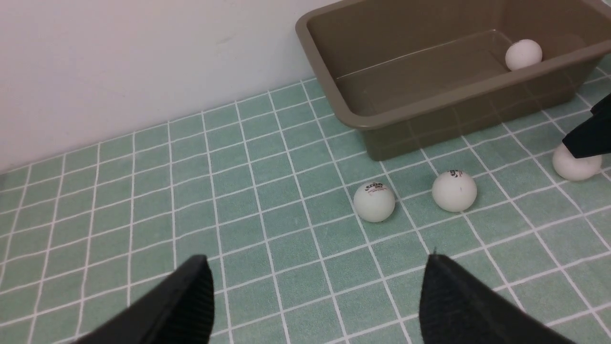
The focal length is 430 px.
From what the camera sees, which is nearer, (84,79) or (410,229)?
(410,229)

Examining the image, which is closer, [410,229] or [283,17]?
[410,229]

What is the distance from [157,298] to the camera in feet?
0.296

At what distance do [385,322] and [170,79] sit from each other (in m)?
0.401

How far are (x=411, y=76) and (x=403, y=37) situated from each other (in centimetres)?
5.6

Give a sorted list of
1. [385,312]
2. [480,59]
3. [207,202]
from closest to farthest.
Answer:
[385,312]
[207,202]
[480,59]

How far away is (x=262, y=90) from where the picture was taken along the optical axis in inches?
23.95

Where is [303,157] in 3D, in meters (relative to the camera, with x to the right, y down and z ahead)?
(-0.005, -0.024, 0.508)

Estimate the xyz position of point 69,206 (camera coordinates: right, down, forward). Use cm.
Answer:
(-28.7, 3.5, 52.3)

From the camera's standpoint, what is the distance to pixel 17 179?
0.573m

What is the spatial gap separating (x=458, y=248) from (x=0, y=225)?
0.525 meters

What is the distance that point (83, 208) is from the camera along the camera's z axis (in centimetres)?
51.7

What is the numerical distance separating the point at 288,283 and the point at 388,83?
29.9cm

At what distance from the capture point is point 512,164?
44.8cm

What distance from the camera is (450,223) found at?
416 mm

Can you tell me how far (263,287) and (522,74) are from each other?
0.312 m

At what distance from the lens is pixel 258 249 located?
0.436m

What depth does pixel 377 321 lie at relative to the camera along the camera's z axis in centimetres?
36.7

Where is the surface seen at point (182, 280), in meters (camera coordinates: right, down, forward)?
(-0.028, 0.023, 0.098)

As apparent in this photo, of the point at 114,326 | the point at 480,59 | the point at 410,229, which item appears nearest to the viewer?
the point at 114,326

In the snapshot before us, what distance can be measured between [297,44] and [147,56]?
0.190 meters

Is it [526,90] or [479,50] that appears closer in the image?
[526,90]

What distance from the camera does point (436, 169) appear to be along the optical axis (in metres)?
0.462
